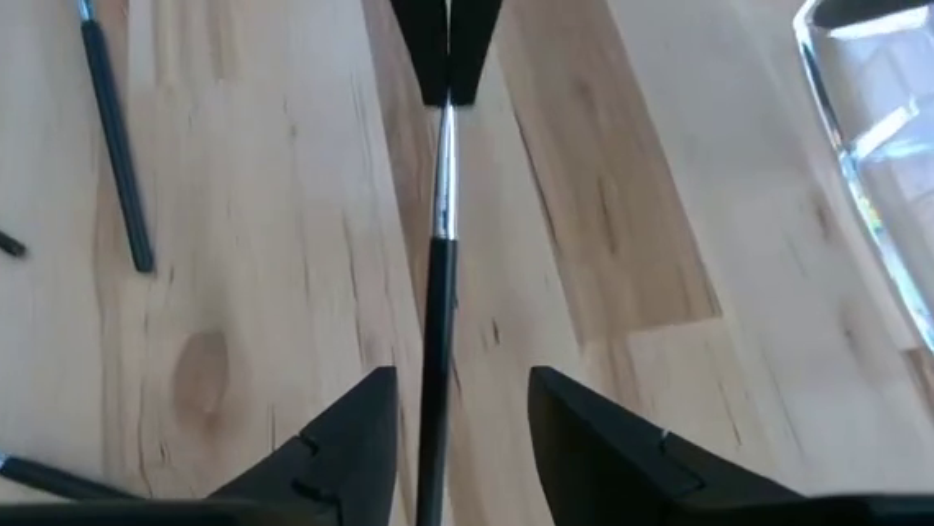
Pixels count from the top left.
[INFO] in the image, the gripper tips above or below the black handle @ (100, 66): below
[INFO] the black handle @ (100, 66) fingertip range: 7in
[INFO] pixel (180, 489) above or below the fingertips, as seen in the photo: below
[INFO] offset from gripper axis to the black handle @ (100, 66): left: 5in; up: 3in
